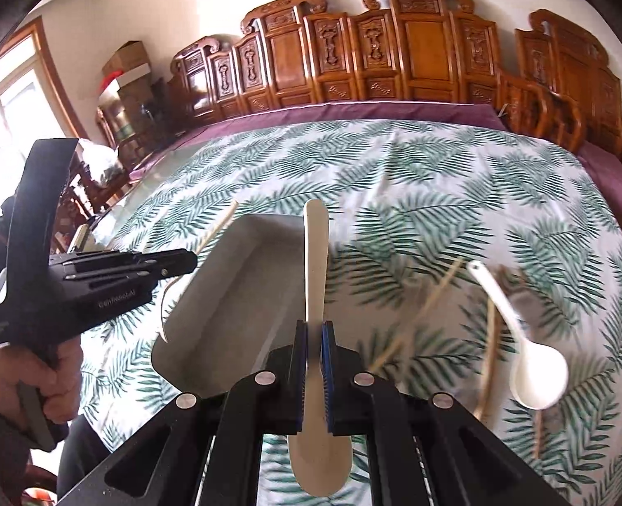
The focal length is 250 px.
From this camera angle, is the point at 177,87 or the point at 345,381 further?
the point at 177,87

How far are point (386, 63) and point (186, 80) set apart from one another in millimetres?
1356

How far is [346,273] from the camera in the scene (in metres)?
0.276

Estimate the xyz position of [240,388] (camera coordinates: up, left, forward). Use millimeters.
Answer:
(-44, 23, 72)

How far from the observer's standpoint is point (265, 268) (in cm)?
30.5

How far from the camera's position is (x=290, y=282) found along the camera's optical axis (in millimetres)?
282

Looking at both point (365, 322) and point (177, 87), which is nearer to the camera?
point (365, 322)

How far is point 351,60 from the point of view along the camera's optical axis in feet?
3.133

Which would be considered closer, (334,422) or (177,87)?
(334,422)

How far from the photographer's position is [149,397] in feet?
0.722

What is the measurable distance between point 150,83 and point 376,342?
2277 millimetres

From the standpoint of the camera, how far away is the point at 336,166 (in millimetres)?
434

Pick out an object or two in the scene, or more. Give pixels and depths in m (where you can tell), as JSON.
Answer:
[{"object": "cream flat spoon", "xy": [314, 256], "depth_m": 0.131}, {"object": "fork", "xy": [162, 311]}]

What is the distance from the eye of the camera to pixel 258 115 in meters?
1.249

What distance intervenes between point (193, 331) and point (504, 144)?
0.651m

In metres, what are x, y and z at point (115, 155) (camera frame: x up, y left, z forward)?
(0.674, 1.310, 1.242)

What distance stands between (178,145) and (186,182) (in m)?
1.070

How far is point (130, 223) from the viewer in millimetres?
534
